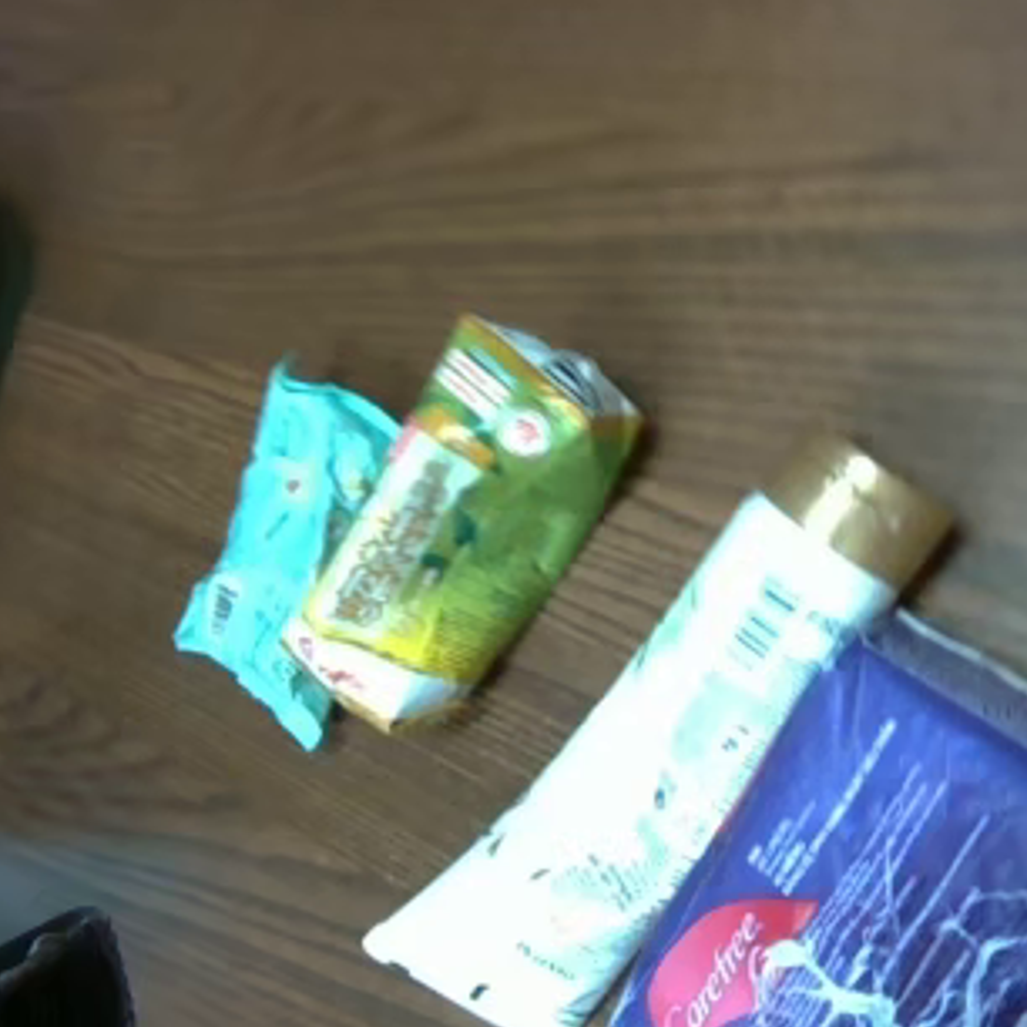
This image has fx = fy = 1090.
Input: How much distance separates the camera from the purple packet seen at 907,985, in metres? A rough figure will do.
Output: 0.24m
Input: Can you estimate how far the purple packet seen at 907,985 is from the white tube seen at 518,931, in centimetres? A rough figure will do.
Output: 12cm
